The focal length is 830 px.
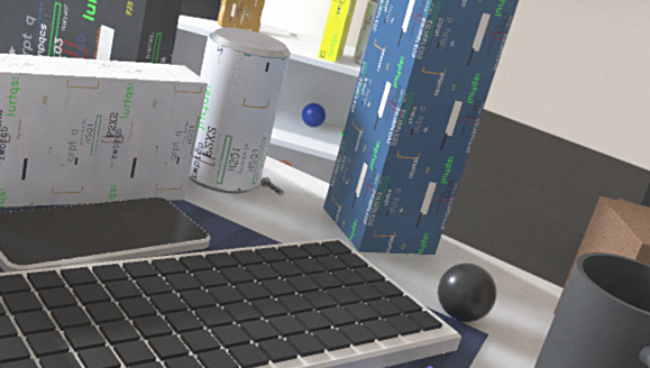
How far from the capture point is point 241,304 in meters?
0.49

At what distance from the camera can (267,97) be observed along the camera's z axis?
65.0 centimetres

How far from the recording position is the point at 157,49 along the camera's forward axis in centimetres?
77.9

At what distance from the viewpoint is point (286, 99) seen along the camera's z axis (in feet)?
6.51

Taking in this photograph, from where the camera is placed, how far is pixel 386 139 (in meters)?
0.61

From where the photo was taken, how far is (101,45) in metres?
0.77

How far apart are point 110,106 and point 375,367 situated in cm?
25.3

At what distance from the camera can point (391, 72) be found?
60.7 centimetres

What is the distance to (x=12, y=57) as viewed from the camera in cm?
54.9

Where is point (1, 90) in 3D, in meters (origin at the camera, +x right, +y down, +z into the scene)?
(-0.204, -0.059, 0.523)

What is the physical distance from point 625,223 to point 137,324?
31.5 centimetres

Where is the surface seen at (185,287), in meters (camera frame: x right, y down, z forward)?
(-0.082, 0.061, 0.488)

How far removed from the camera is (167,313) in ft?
1.52

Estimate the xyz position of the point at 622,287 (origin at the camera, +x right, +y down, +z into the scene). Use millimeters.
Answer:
(166, 58, 466)
